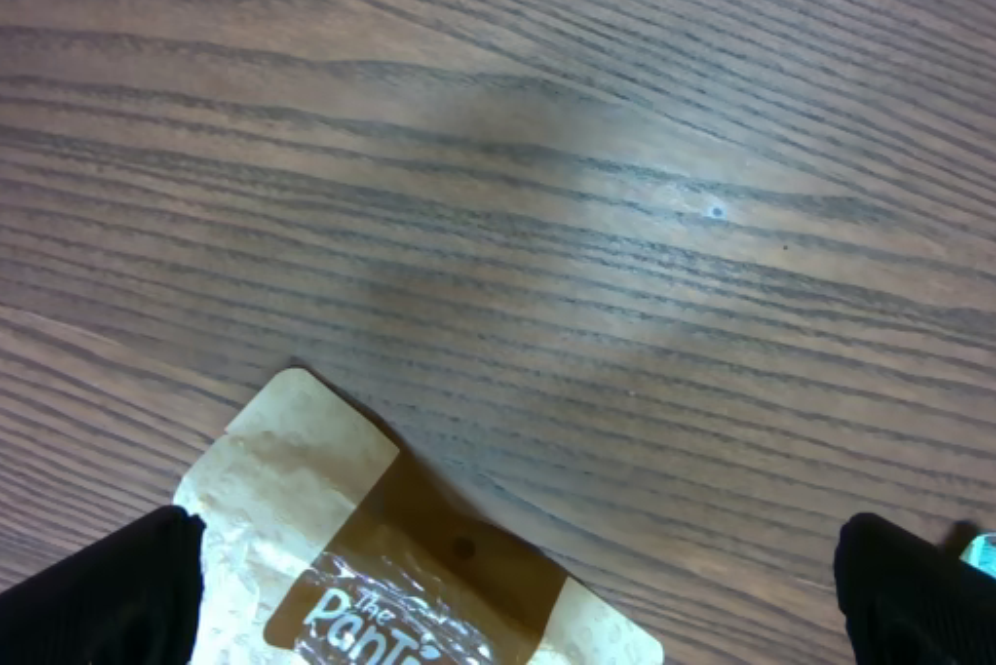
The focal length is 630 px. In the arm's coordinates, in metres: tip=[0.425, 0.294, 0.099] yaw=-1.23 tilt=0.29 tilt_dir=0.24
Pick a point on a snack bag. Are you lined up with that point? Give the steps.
Snack bag: at (359, 574)
Where the gripper would land: (525, 377)
Gap right in the picture ≈ -0.047 m
Gap up in the picture ≈ -0.052 m
Picture right, in the arm's axes = (cos(yaw), sin(yaw)) = (cos(-1.23), sin(-1.23)) = (0.334, -0.942)
Picture up, in the arm's axes = (-sin(yaw), cos(yaw)) = (0.942, 0.334)
Move = gap right × picture right + gap up × picture up = -0.047 × (0.334, -0.942) + (-0.052) × (0.942, 0.334) = (-0.065, 0.027) m
Goal = tip + move = (0.425, 0.294) + (-0.065, 0.027) = (0.360, 0.321) m
Length of the move = √((-0.065)² + 0.027²) = 0.070 m
Lined up (within 0.02 m)? 0.070 ≥ 0.02, so no
